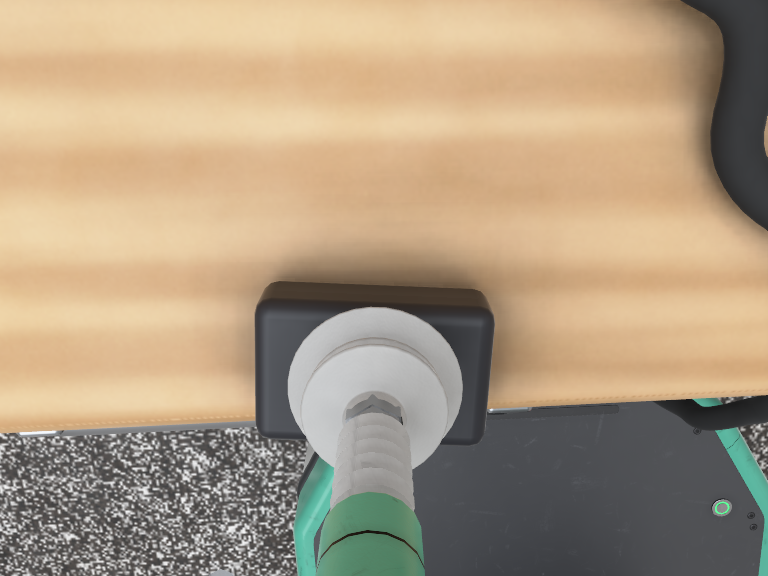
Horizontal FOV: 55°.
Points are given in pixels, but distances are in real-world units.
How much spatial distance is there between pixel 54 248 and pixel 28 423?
0.064 m

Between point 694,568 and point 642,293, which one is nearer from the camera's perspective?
point 642,293

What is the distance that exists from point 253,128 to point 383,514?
0.438ft

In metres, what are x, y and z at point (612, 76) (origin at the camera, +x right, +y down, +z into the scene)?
(0.067, -0.062, 0.214)

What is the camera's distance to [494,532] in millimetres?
810

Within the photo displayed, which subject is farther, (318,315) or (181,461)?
(181,461)

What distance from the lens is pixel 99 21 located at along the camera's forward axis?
209 mm

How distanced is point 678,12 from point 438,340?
4.64 inches

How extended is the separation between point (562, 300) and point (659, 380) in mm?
44

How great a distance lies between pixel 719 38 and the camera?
8.30 inches

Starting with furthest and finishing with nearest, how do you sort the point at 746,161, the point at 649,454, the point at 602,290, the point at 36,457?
1. the point at 36,457
2. the point at 649,454
3. the point at 602,290
4. the point at 746,161

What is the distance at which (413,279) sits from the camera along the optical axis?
23.2 cm

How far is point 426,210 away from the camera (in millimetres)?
225

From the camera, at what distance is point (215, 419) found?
25.0 cm

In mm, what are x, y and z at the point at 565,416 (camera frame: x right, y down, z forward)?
(190, 134, 768)

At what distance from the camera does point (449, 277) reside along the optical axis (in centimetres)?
23.2

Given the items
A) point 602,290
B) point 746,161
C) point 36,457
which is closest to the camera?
point 746,161

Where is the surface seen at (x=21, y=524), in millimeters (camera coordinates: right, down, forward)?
(-540, 352, 1093)

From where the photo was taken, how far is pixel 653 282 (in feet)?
0.763

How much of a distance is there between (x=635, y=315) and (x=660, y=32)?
0.086 meters

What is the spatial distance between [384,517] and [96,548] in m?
1.133

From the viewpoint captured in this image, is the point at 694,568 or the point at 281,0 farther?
the point at 694,568

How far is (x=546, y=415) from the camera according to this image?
0.766 meters
